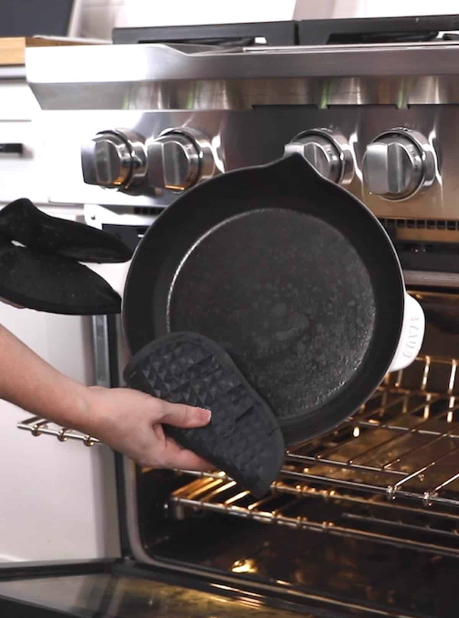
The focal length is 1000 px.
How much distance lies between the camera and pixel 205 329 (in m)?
0.90

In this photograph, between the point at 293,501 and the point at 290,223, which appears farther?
the point at 293,501

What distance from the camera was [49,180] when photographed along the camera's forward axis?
1068mm

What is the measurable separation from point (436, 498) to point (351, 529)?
209 mm

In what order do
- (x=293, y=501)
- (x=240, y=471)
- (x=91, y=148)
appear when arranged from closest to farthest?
(x=240, y=471) → (x=91, y=148) → (x=293, y=501)

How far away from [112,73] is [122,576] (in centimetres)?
51

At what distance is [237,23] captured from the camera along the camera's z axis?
1.27 m

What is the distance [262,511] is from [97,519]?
0.63 feet

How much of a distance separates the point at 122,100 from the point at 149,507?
0.44m

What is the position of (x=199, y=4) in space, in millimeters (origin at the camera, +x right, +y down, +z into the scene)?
(-47, -479, 1573)

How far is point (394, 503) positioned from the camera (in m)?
1.11

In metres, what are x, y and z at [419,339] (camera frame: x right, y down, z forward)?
(0.16, 0.03, 0.83)

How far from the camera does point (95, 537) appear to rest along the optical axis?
45.6 inches

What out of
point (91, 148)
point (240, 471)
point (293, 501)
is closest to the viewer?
point (240, 471)

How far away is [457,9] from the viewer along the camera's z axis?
4.47ft

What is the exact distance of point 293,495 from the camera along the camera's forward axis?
120 cm

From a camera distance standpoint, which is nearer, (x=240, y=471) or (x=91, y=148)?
(x=240, y=471)

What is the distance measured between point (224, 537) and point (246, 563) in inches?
2.9

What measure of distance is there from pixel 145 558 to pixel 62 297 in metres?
0.32

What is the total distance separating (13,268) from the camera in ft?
2.98

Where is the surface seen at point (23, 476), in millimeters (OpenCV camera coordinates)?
(-255, 207, 1234)

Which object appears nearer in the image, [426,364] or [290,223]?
[290,223]

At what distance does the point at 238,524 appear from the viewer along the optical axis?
1175 mm
